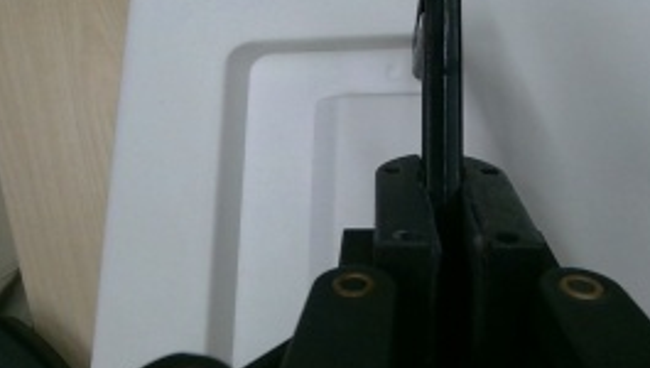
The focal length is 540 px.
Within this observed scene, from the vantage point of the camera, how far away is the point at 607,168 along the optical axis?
0.111m

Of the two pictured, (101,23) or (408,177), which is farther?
(101,23)

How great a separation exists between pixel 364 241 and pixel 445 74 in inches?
1.24

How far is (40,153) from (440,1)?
0.945 feet

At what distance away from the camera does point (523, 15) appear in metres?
0.121

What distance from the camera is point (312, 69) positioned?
139mm

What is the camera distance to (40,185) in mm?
311

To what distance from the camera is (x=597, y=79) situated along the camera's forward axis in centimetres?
11.4

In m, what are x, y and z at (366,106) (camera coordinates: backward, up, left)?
(-0.130, 0.019, -0.011)

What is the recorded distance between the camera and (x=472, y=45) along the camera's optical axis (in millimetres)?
126

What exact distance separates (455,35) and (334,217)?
57 mm

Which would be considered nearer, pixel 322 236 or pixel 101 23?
pixel 322 236

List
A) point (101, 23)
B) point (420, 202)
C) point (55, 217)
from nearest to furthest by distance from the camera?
point (420, 202) < point (55, 217) < point (101, 23)

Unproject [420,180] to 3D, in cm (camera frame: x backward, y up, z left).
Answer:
(-9.4, 0.1, -1.7)

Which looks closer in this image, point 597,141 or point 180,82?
point 597,141

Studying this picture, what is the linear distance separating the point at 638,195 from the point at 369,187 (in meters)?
0.060

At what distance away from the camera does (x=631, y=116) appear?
11.0cm

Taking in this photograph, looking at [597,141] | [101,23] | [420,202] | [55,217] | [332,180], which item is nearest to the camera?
[420,202]

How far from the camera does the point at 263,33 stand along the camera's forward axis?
140 millimetres

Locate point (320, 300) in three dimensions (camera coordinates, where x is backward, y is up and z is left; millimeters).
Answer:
(-69, -15, 0)

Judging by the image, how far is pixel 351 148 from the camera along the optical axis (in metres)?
0.131

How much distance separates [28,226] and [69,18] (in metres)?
0.124

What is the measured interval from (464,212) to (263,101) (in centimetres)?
7.5
